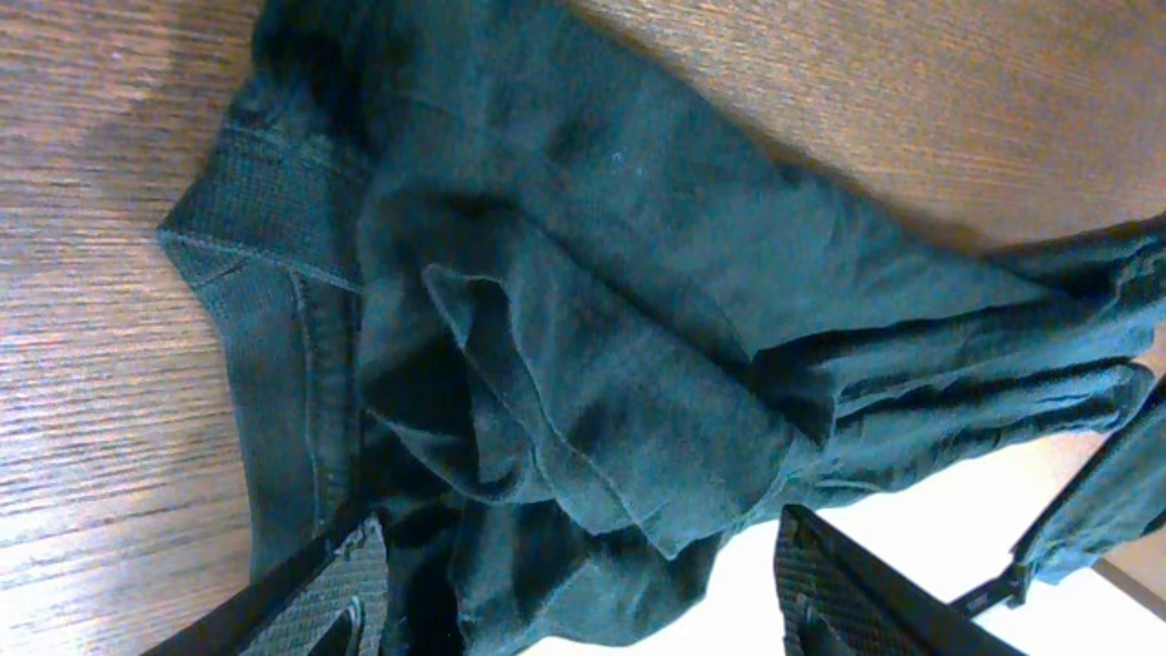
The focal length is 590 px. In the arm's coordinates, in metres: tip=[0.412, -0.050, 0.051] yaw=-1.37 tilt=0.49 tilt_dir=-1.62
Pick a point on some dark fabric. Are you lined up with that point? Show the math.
Dark fabric: pixel (593, 339)
Where the gripper would land: (510, 423)
Gap right in the picture ≈ 0.024 m
Gap up in the picture ≈ 0.007 m
Picture right, in the arm's axes = (cos(yaw), sin(yaw)) = (cos(-1.37), sin(-1.37)) = (0.199, -0.980)
Picture up, in the arm's axes = (-sin(yaw), cos(yaw)) = (0.980, 0.199)
Move = gap right × picture right + gap up × picture up = 0.024 × (0.199, -0.980) + 0.007 × (0.980, 0.199) = (0.012, -0.022) m
New position = tip + move = (0.412, -0.050) + (0.012, -0.022) = (0.424, -0.072) m
Distance to move = √(0.012² + (-0.022)²) = 0.025 m
Lined up (within 0.02 m)? 0.025 ≥ 0.02, so no
